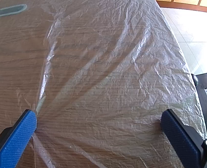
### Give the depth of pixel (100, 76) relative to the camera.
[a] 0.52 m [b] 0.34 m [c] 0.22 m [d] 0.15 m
d

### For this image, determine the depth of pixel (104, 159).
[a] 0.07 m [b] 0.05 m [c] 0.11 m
c

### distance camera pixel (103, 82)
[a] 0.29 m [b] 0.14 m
b

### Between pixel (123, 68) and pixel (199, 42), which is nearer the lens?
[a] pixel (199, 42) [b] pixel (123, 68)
b

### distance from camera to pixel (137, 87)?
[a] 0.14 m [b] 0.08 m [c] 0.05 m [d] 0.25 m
a

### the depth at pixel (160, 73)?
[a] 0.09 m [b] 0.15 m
b

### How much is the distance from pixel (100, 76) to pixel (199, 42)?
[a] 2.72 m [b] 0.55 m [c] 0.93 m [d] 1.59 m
d

